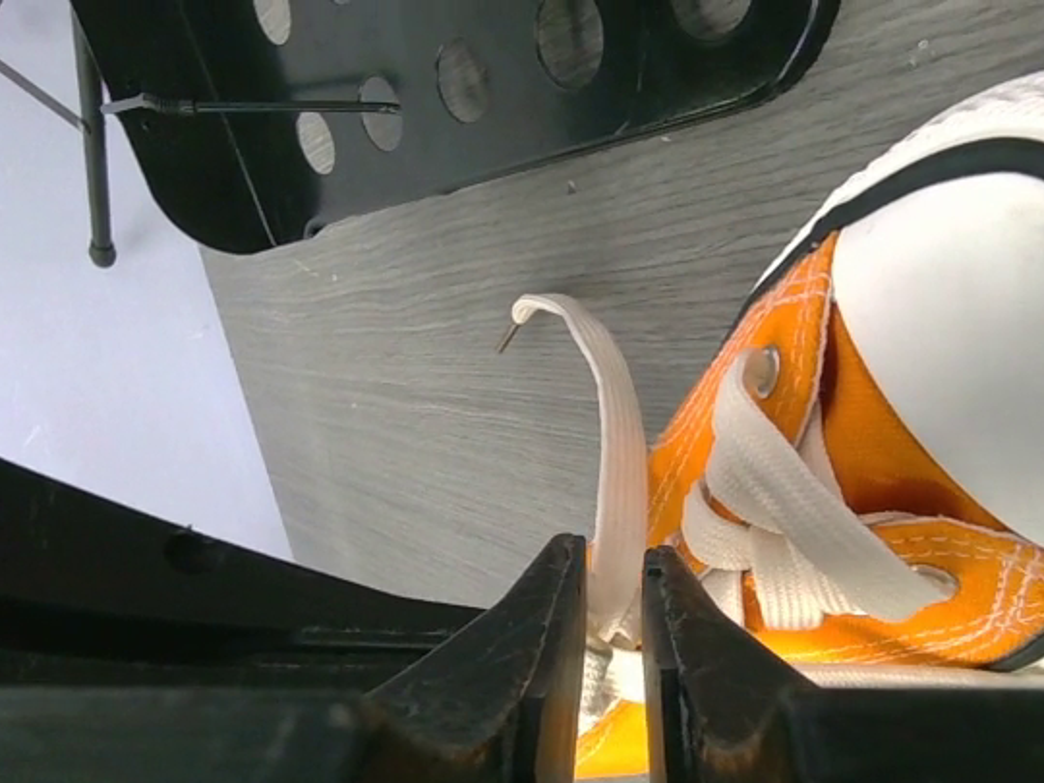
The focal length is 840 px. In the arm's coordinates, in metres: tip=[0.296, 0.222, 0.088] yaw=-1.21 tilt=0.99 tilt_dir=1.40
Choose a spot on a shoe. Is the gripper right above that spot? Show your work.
Shoe: pixel (983, 435)
Where the gripper would land: (698, 526)
Gap right in the picture ≈ 0.048 m
Gap up in the picture ≈ 0.033 m
Picture right, in the arm's axes = (cos(yaw), sin(yaw)) = (cos(-1.21), sin(-1.21)) = (0.353, -0.936)
Picture up, in the arm's axes = (-sin(yaw), cos(yaw)) = (0.936, 0.353)
Move = gap right * picture right + gap up * picture up = 0.048 * (0.353, -0.936) + 0.033 * (0.936, 0.353) = (0.048, -0.033) m
Goal = tip + move = (0.296, 0.222) + (0.048, -0.033) = (0.344, 0.189) m
Distance to move = sqrt(0.048^2 + (-0.033)^2) = 0.058 m
Lined up (within 0.02 m)? 0.058 >= 0.02, so no
